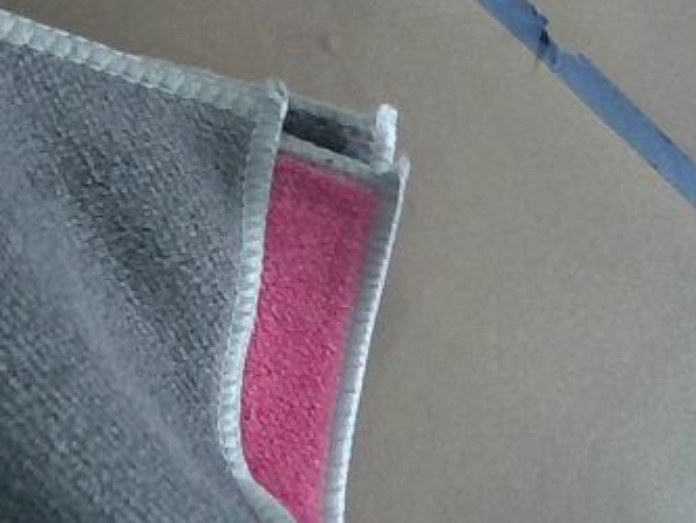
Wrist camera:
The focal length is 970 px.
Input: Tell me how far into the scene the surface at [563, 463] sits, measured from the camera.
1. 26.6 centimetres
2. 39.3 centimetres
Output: 1
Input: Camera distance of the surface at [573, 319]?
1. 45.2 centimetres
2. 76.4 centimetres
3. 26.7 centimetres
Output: 3
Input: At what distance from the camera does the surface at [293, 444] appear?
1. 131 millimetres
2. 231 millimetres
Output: 2
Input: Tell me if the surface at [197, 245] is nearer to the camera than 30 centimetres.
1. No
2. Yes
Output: 2
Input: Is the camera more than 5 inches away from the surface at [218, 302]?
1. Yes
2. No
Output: 1
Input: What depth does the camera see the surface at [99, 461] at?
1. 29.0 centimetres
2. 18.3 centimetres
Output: 2
